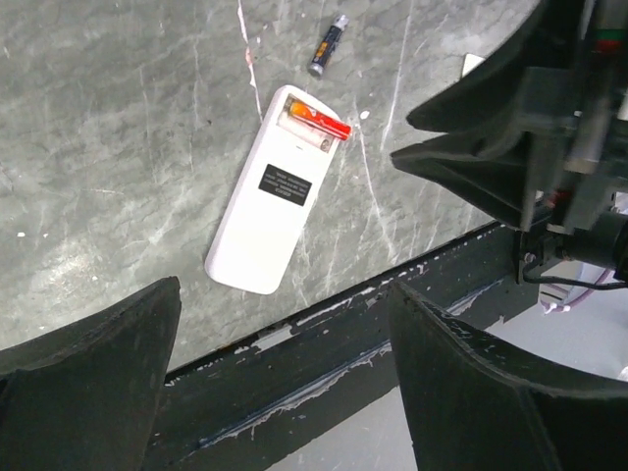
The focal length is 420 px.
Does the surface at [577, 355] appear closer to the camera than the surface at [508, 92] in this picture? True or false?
false
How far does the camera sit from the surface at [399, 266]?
383 mm.
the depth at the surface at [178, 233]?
261 mm, roughly.
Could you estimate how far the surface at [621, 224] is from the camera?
About 453 mm from the camera.
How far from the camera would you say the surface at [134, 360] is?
Its depth is about 107 mm.
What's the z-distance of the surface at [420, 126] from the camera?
244 mm.
